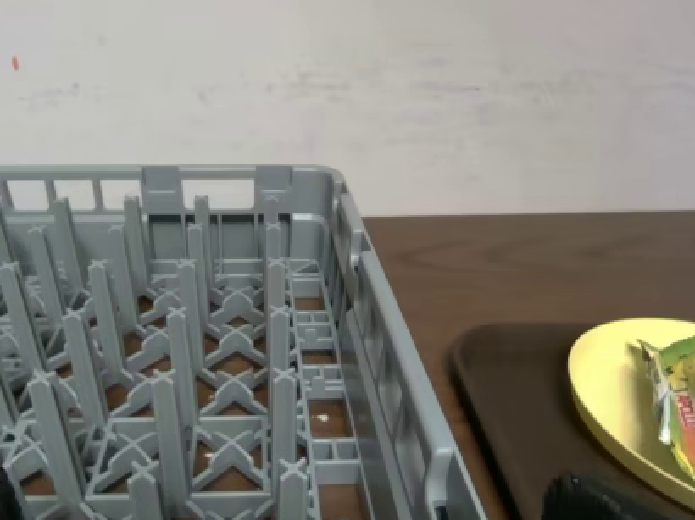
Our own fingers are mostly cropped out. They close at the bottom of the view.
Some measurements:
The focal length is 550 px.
For alignment with the dish rack at column 141, row 346, what lateral step should the arm take (inches)? A rough figure will do. Format: JSON Positive means right.
Answer:
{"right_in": -4}
Align with the yellow plate at column 612, row 390: left or right? Format: JSON
Answer:
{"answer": "right"}
How far does the hand have to reach forward to get level with the yellow plate at column 612, row 390 (inches)? A rough figure will do. Format: JSON
Answer:
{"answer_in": 9}
Question for the scene: gripper goes 20 in ahead in its facing direction — is the dish rack at column 141, row 346 still beyond it? Format: JSON
Answer:
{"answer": false}
